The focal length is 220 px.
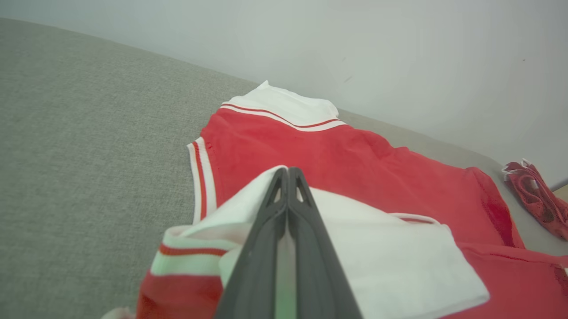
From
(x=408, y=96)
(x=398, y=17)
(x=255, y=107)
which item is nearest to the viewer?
(x=255, y=107)

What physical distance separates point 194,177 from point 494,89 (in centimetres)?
75.9

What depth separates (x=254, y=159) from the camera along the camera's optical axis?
0.627 feet

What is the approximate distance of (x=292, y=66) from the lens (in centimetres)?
46.9

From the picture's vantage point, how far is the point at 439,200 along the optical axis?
0.298m

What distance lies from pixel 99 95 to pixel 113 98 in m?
0.012

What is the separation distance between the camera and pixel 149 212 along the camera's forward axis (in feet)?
0.464

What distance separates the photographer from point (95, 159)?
5.91 inches

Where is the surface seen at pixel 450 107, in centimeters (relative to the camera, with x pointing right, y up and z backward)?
(46.1, 16.8, -57.5)

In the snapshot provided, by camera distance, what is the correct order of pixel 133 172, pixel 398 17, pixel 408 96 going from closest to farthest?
pixel 133 172 → pixel 398 17 → pixel 408 96

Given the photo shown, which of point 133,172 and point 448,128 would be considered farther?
point 448,128

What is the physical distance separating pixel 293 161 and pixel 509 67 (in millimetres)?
655

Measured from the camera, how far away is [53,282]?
10.4 centimetres

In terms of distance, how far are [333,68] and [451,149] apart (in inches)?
12.66

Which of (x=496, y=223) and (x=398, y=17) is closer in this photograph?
(x=496, y=223)

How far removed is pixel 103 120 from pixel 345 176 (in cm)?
23.8

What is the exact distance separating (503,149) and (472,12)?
21.74 inches

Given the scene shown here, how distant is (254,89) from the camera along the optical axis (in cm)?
30.0

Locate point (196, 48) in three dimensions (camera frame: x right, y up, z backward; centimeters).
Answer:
(-17.4, 24.2, -42.4)

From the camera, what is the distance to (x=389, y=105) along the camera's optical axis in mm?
558

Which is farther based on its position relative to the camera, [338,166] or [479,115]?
[479,115]

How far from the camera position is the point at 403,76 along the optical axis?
1.648ft

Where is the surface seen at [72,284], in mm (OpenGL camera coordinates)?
(-111, -61, -106)
